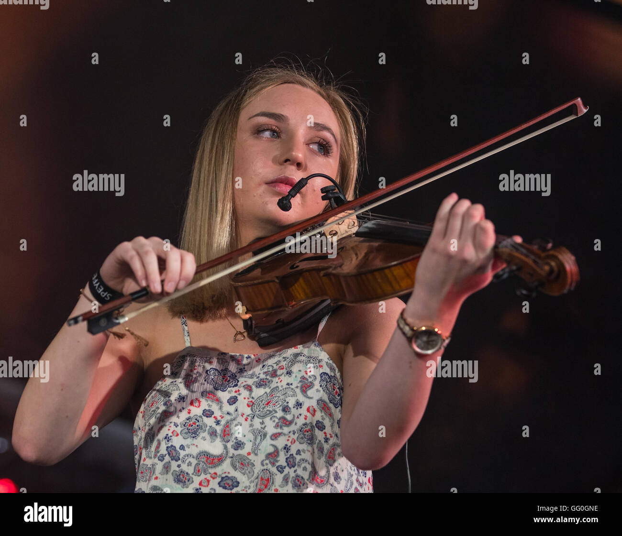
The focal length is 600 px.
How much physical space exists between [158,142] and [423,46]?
1.00m

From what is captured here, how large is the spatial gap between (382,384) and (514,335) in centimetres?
106

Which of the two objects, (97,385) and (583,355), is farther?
(583,355)

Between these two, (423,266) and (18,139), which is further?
(18,139)

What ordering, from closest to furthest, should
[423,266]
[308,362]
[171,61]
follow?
[423,266] → [308,362] → [171,61]

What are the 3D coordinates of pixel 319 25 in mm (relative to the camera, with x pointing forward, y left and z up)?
(2146, -32, 872)

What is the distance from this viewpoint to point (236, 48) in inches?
85.1

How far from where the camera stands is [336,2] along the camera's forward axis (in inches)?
83.7

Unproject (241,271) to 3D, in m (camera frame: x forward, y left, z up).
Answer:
(1.39, 0.16, -0.01)

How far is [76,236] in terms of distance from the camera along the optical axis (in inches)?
82.4

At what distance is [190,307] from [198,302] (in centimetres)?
2

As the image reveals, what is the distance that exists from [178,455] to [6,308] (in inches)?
43.7

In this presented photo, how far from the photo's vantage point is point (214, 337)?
1476 millimetres

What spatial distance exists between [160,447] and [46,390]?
263mm

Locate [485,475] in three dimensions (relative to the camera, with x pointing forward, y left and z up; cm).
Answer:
(188, -55, -65)

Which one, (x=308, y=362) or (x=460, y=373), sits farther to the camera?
(x=460, y=373)

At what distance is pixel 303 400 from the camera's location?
1.28 meters

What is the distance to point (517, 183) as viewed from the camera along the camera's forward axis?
193 centimetres

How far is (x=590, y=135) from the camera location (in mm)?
1873

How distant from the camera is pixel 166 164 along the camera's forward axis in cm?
219

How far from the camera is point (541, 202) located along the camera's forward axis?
190 cm

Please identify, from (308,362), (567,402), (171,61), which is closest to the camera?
(308,362)

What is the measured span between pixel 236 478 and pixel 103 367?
400 millimetres
